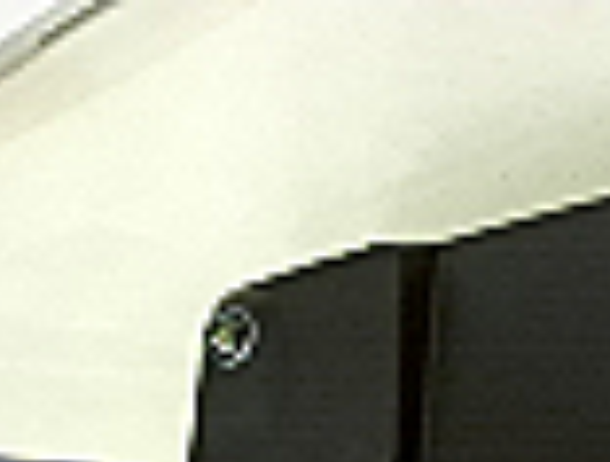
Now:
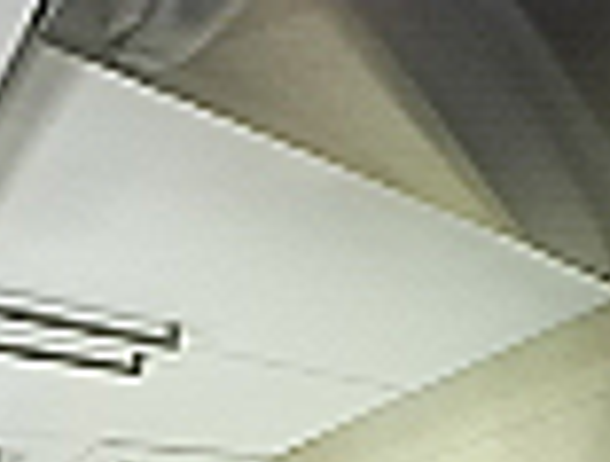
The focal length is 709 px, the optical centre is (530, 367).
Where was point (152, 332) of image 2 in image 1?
out of view
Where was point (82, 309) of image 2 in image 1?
out of view
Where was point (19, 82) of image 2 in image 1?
out of view
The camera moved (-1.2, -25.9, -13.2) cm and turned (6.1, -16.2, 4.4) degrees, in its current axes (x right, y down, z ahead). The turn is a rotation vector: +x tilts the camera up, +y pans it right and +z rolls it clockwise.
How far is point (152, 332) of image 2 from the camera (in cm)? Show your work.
In image 1: out of view, so can't triangulate
Depth by eye ~ 91.5 cm
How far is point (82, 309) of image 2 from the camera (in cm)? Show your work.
In image 1: out of view, so can't triangulate
Depth by eye ~ 85.9 cm
